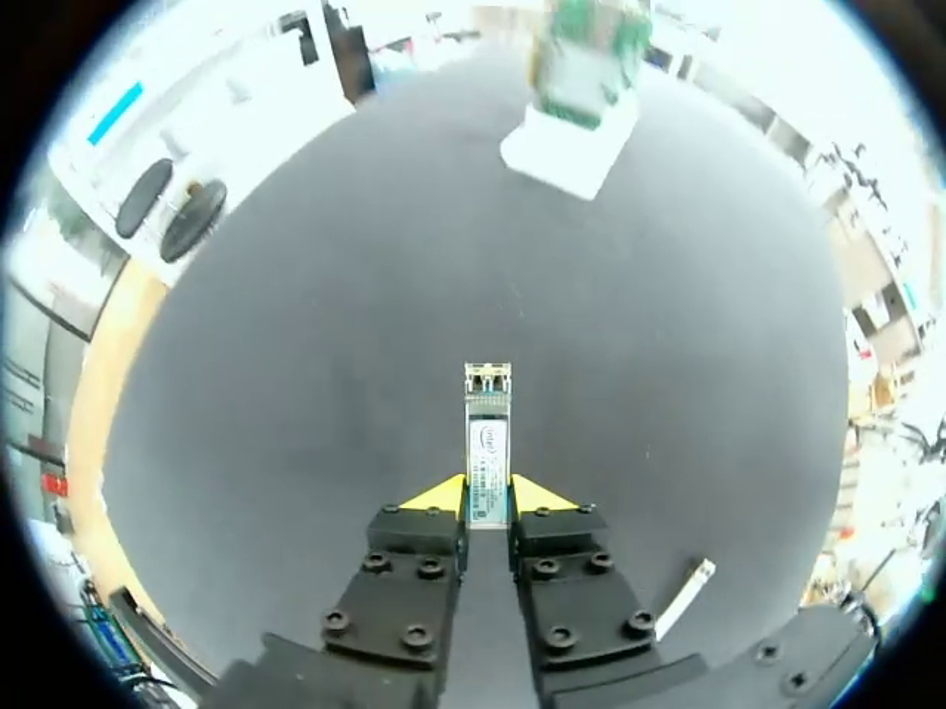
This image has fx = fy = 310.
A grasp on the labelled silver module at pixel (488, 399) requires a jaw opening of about 1.4 cm.
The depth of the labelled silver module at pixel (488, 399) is 10.2 cm.
